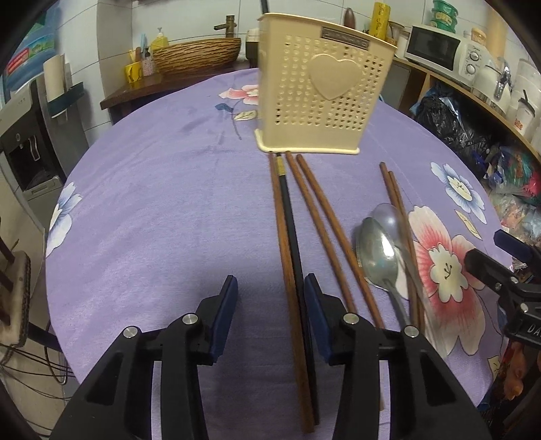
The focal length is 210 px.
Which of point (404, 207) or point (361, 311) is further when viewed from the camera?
point (404, 207)

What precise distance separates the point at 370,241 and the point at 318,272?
1.71 inches

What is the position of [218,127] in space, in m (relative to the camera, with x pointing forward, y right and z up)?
(0.251, -0.071, 0.135)

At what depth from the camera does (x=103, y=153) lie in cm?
21.1

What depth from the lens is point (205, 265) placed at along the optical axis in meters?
0.132

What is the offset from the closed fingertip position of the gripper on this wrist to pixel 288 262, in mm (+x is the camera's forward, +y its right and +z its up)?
(8, 12, 11)

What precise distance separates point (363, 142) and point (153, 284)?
12.01 inches

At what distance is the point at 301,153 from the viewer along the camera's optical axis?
224 millimetres

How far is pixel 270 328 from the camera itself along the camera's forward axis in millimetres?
111

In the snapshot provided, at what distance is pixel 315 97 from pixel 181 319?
20.9cm

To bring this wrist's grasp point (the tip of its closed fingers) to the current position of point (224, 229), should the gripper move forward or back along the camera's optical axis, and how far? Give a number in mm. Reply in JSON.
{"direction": "forward", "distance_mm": 20}

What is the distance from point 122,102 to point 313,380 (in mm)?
903

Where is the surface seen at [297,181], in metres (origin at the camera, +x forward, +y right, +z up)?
(0.189, 0.025, 0.042)

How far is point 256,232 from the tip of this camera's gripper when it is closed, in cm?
3.9

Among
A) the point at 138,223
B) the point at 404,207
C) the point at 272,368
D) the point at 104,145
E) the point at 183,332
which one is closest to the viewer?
the point at 183,332

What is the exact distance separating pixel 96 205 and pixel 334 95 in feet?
0.866

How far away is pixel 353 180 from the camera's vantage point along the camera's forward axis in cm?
20.4

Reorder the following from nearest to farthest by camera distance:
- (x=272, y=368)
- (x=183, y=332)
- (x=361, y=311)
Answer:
(x=183, y=332), (x=272, y=368), (x=361, y=311)

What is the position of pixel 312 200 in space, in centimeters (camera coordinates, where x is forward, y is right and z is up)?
(17.4, 3.5, 2.3)

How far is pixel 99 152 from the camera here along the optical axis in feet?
0.698

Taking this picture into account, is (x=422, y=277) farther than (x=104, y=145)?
No

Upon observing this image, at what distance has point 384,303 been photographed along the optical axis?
0.404 ft

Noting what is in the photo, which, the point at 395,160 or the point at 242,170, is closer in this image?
the point at 242,170

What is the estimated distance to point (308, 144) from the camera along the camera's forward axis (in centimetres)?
22.1

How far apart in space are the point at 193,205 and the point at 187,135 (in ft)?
0.428

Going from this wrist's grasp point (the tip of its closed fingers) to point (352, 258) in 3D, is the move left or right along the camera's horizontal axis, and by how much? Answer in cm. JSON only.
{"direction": "right", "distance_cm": 5.9}

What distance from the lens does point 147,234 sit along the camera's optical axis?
0.142 metres
